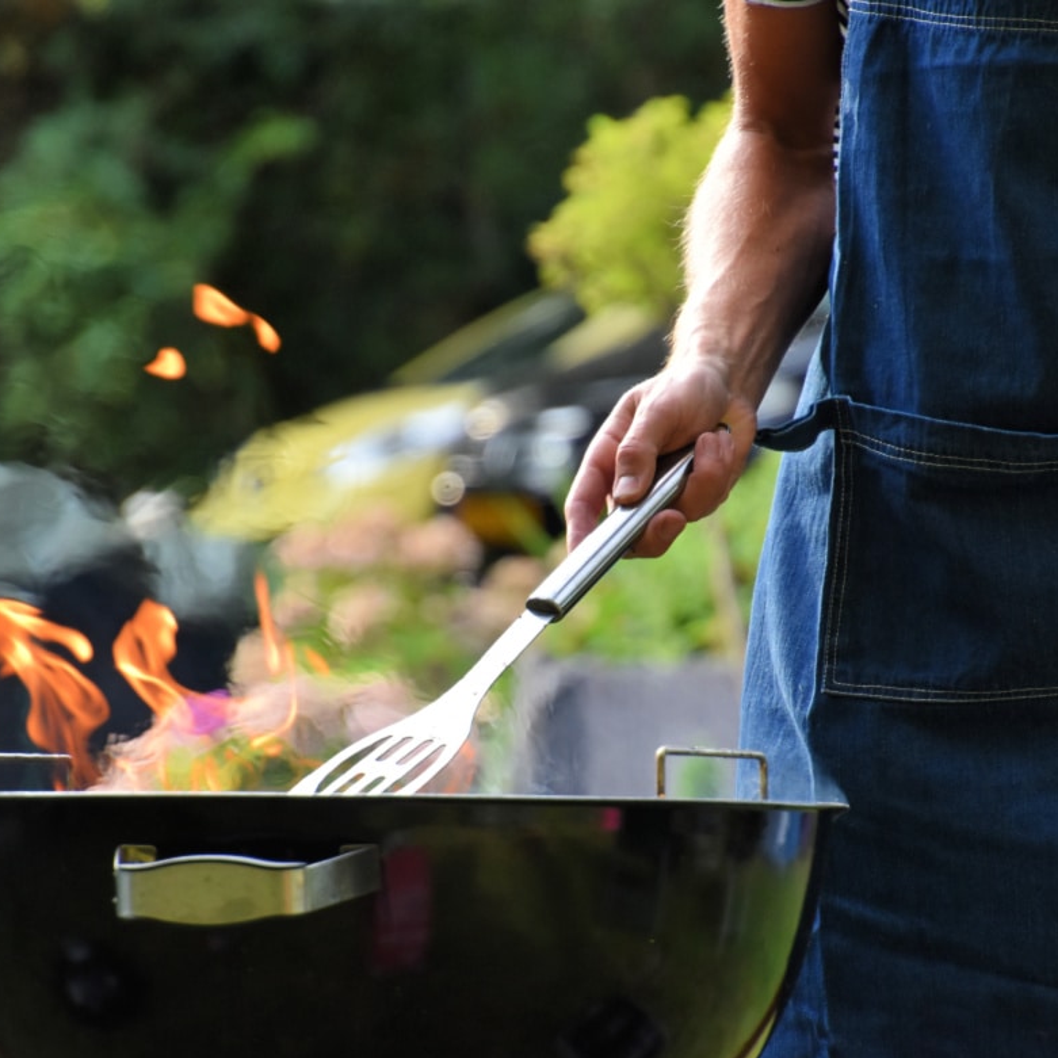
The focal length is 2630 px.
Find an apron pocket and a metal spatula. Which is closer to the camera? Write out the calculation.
Apron pocket: pixel (1037, 554), depth ≈ 171.0 cm
Metal spatula: pixel (461, 702), depth ≈ 154.5 cm
Comparison: 154.5 < 171.0
Closer to the camera: metal spatula
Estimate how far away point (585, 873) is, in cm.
140.5
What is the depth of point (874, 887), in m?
1.741
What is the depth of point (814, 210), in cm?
190.8
